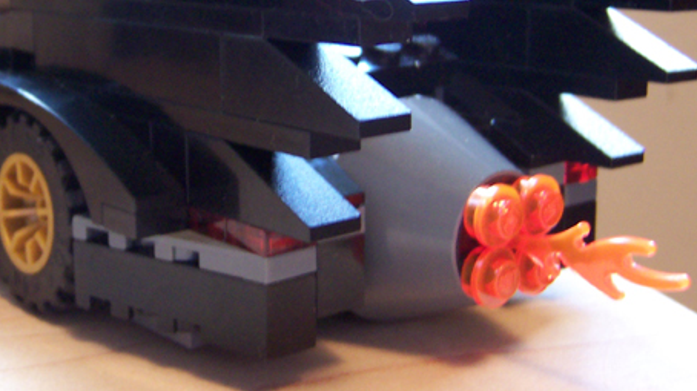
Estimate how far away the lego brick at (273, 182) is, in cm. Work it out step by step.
Opposite edges: (190, 167), (359, 216)
True size ≈ 2.1 cm
Size in pixels = √((359 - 190)² + (216 - 167)²) = 176 px
Focal length ≈ 1170 px
Depth = focal length · true size / size in pixels = 1170 · 2.1 / 176 = 14.0 cm
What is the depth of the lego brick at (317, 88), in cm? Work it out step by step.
Opposite edges: (223, 72), (409, 109)
True size ≈ 2.2 cm
Size in pixels = √((409 - 223)² + (109 - 72)²) = 190 px
Depth = focal length · true size / size in pixels = 1170 · 2.2 / 190 = 13.5 cm
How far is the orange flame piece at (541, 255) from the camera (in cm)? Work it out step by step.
Opposite edges: (461, 288), (687, 275)
True size ≈ 2.7 cm
Size in pixels = √((687 - 461)² + (288 - 275)²) = 226 px
Depth = focal length · true size / size in pixels = 1170 · 2.7 / 226 = 14.0 cm
